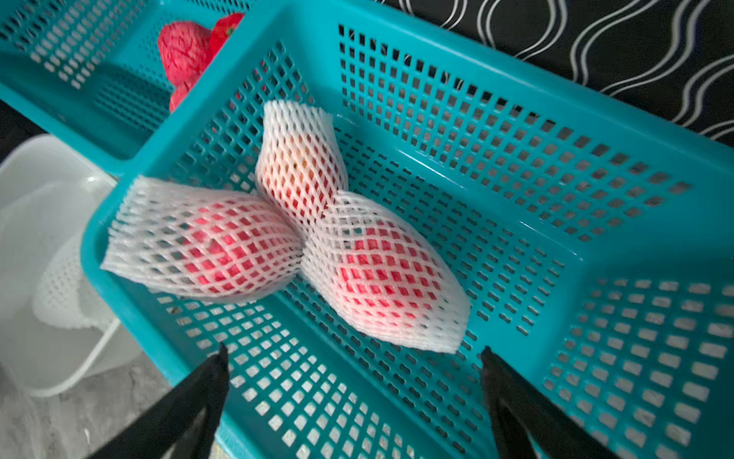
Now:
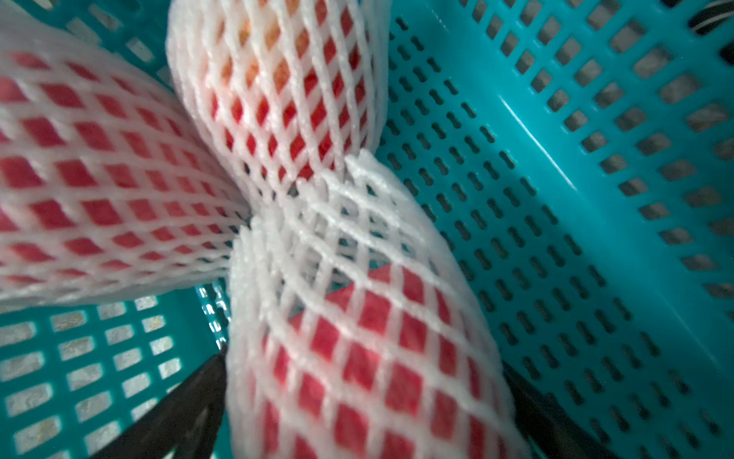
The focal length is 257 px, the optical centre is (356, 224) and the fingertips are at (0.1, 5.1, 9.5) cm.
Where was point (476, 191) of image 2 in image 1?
[399, 190]
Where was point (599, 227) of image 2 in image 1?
[455, 186]
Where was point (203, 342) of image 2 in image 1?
[294, 321]
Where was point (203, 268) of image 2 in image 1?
[291, 270]
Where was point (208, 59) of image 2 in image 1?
[276, 180]
